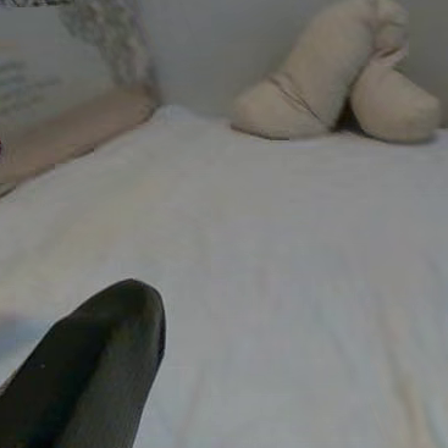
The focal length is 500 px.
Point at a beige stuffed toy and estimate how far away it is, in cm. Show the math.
Pixel: (338, 71)
Edge pixels: (336, 123), (339, 2)
Size in pixels = √((339 − 336)² + (123 − 2)²) = 121 px
Real size ≈ 25.7 cm
Depth = focal length × real size ÷ size in pixels = 500 × 25.7 ÷ 121 = 106.2 cm
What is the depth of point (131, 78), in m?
1.20
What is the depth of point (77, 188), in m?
0.79
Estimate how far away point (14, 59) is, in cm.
84.2
